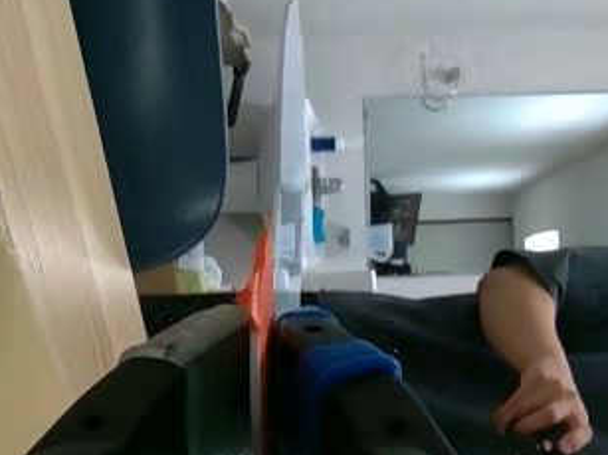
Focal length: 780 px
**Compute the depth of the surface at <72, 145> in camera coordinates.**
49.7 cm

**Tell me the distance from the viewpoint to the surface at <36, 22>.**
45.3 cm

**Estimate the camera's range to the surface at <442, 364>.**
109.8 cm

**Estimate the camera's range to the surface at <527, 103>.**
256.9 cm

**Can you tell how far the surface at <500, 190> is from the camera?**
302.3 cm

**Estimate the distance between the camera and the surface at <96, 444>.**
8.1 cm

